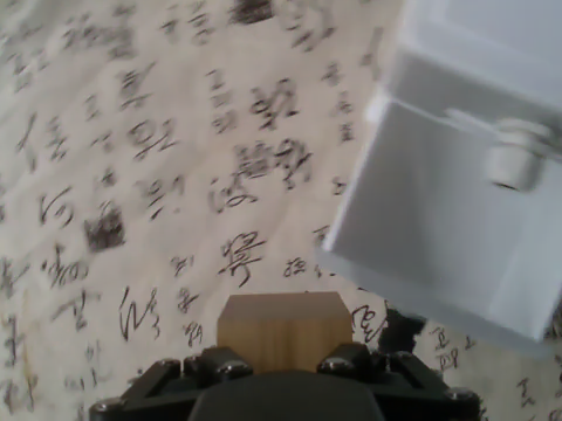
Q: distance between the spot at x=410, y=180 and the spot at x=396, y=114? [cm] about 5.1 cm
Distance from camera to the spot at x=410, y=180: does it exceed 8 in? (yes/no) yes
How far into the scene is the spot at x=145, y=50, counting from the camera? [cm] about 45.5 cm
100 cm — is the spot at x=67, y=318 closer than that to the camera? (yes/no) yes
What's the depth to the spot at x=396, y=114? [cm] about 34.8 cm
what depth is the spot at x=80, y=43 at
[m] about 0.459 m
